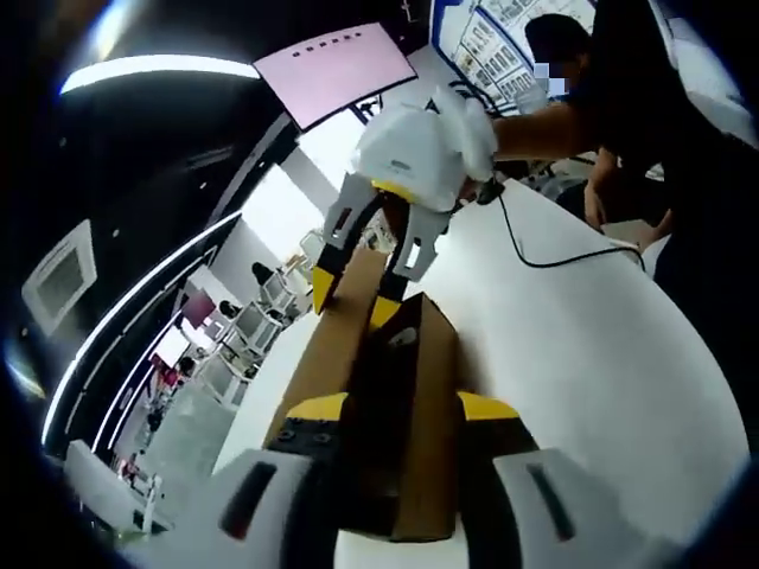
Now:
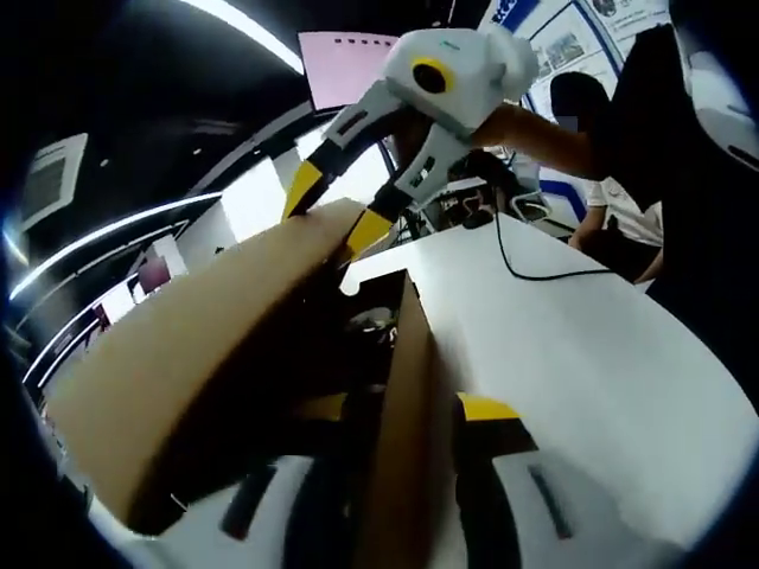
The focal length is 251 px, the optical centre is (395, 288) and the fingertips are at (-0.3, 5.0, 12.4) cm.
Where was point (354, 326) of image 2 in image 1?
[391, 347]
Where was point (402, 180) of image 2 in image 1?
[398, 266]
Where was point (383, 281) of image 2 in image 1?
[408, 304]
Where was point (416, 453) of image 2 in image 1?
[443, 445]
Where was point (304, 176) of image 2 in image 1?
[319, 280]
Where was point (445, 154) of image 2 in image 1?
[428, 230]
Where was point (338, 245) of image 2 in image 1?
[365, 322]
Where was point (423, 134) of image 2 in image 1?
[405, 217]
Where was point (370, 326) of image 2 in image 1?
[402, 344]
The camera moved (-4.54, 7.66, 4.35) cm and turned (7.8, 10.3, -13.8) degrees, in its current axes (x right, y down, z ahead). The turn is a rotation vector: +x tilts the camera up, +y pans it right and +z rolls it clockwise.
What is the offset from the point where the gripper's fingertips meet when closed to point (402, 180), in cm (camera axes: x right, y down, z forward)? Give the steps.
Match in image 1: (398, 266)
Lens distortion: small
With the camera's turn undone = (398, 266) rotated by (-7.8, -10.3, 13.8) degrees = (354, 296)
Disparity in y = 296 - 180 = 116 px
Pixels from centre = 296 - 288 = 8 px
Depth = (focal length * move down - pixels from centre * move ahead) / disparity = (251 * 7.66 - 8 * 4.35) / 116 = (1922.66 - 34.8) / 116 = 1887.86 / 116 = 16.3 cm
Right of the camera ~ 0.5 cm
Down from the camera ~ -7.5 cm
From the fingertips = (right, down, depth) - fingertips = (0.5, -7.5, 16.3) - (-0.3, 5.0, 12.4) = (0.8, -12.5, 3.9) cm
Between the fingers? no
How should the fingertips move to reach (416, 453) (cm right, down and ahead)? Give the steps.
Match in image 1: (443, 445)
Lens distortion: noticeable, but triangulation still works here
With the camera's turn undone = (443, 445) rotated by (-7.8, -10.3, 13.8) degrees = (353, 498)
Disparity in x = 353 - 416 = -63 px
Pixels from centre = 353 - 395 = -42 px
Depth = (focal length * move right - pixels from centre * move ahead) / disparity = (251 * (-4.54) - (-42) * 4.35) / (-63) = (-1139.54 - (-182.7)) / (-63) = -956.84 / (-63) = 15.2 cm
Right of the camera ~ 1.6 cm
Down from the camera ~ 11.9 cm
From the fingertips = (right, down, depth) - fingertips = (1.6, 11.9, 15.2) - (-0.3, 5.0, 12.4) = (1.9, 6.9, 2.8) cm
Between the fingers? no
